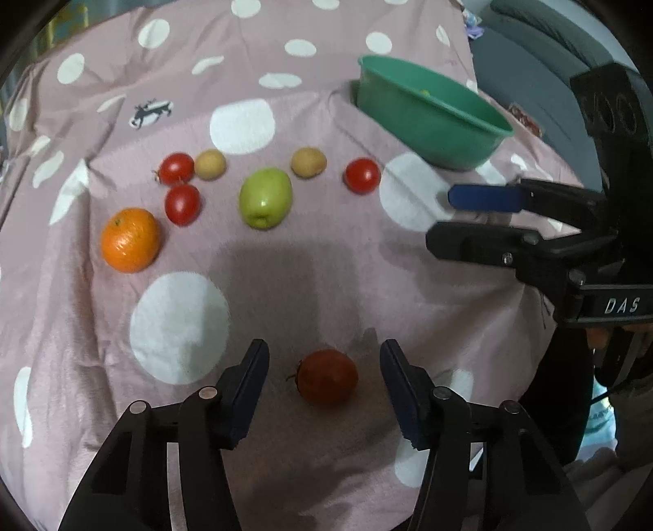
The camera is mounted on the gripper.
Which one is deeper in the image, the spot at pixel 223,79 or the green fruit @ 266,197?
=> the spot at pixel 223,79
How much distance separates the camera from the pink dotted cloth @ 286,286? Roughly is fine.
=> approx. 15 centimetres
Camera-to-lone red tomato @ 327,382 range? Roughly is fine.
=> approx. 11 centimetres
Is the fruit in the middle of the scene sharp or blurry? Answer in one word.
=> Sharp
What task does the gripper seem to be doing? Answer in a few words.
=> Picking up a tomato
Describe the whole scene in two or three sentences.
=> Several tomatoes, an orange, a green fruit and two small tan round items are spread on a pinkish cloth with white dots, with an empty-looking green bowl near the far edge. A black two-fingered gripper reaches in from the bottom around one tomato. Another black gripper device comes in from the right.
